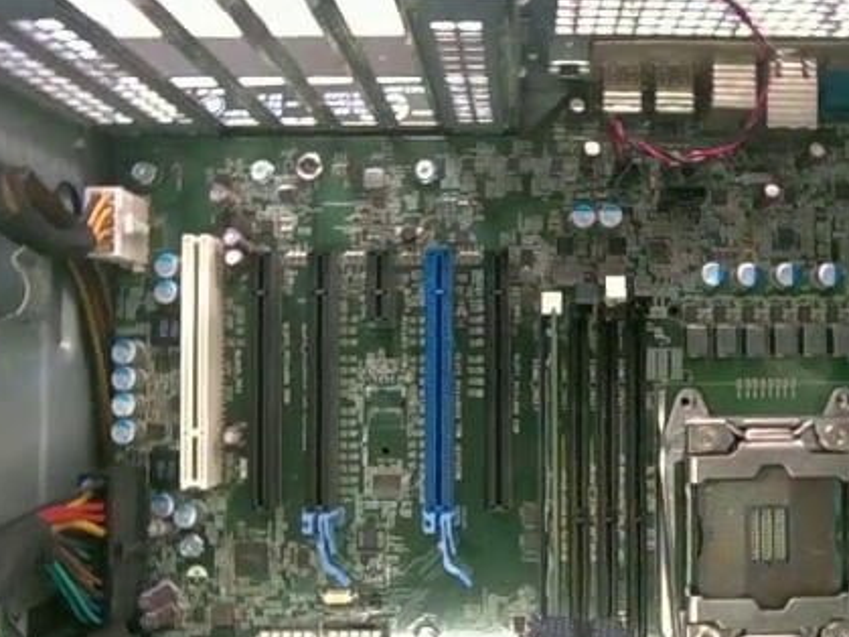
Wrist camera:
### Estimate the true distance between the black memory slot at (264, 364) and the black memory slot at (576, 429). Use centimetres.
It's about 11.0 centimetres.

